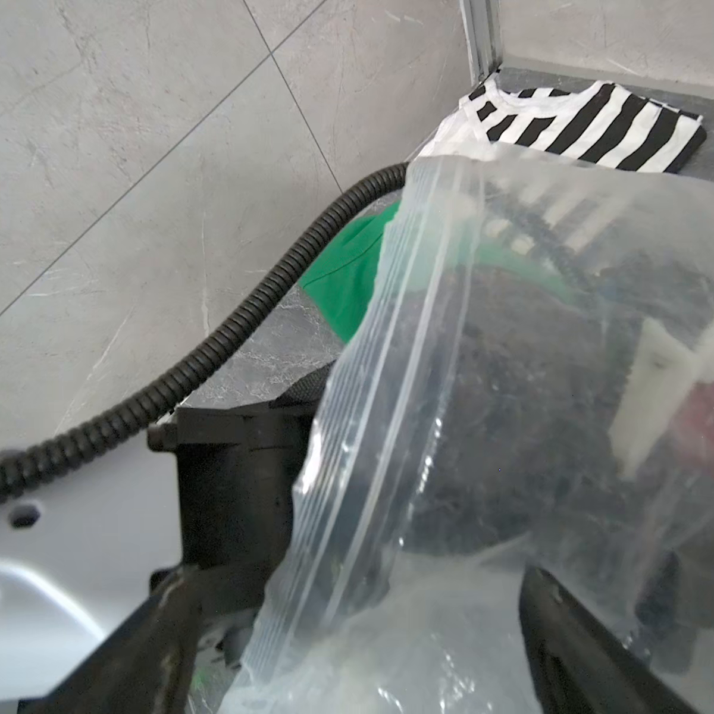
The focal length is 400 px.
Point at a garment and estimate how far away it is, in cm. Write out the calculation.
Pixel: (607, 127)
Edges: (451, 114), (705, 132)
Apparent span = √((705 - 451)² + (132 - 114)²) = 255 px
Real span ≈ 26.7 cm
Depth = focal length · real span / apparent span = 400 · 26.7 / 255 = 41.9 cm
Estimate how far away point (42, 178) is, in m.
0.376
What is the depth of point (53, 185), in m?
0.383
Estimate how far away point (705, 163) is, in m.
0.366
